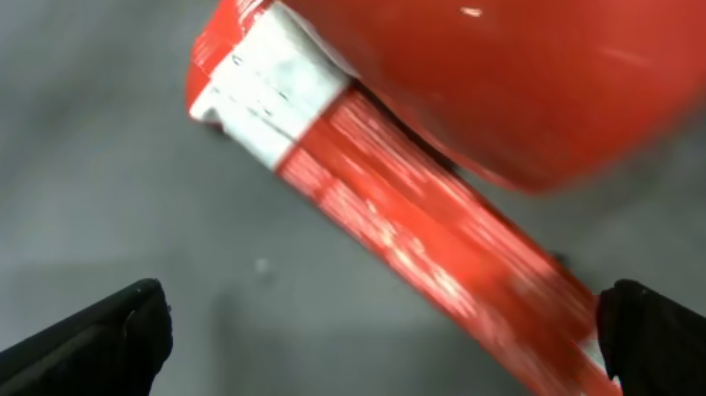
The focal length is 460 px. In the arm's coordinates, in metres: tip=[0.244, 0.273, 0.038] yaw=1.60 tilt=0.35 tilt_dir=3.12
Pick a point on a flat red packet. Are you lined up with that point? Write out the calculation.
Flat red packet: pixel (390, 200)
Spot straight below the gripper: (385, 268)
Offset right in the image ≈ 0.001 m
Offset up in the image ≈ 0.021 m
Image right, in the arm's axes = (cos(yaw), sin(yaw)) = (cos(1.60), sin(1.60)) = (-0.029, 1.000)
Image up, in the arm's axes = (-sin(yaw), cos(yaw)) = (-1.000, -0.029)
Move = offset right · image right + offset up · image up = 0.001 · (-0.029, 1.000) + 0.021 · (-1.000, -0.029) = (-0.021, 0.000) m
Goal = tip + move = (0.244, 0.273) + (-0.021, 0.000) = (0.223, 0.273) m
Distance to move = √((-0.021)² + 0.000²) = 0.021 m
Lined up (within 0.02 m)? 0.021 ≥ 0.02, so no
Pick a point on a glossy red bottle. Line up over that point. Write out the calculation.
Glossy red bottle: pixel (530, 17)
Spot straight below the gripper: (385, 268)
Offset right in the image ≈ 0.016 m
Offset up in the image ≈ 0.053 m
Image right, in the arm's axes = (cos(yaw), sin(yaw)) = (cos(1.60), sin(1.60)) = (-0.029, 1.000)
Image up, in the arm's axes = (-sin(yaw), cos(yaw)) = (-1.000, -0.029)
Move = offset right · image right + offset up · image up = 0.016 · (-0.029, 1.000) + 0.053 · (-1.000, -0.029) = (-0.053, 0.014) m
Goal = tip + move = (0.244, 0.273) + (-0.053, 0.014) = (0.191, 0.287) m
Distance to move = √((-0.053)² + 0.014²) = 0.055 m
Already lined up (within 0.02 m)? 0.055 ≥ 0.02, so no
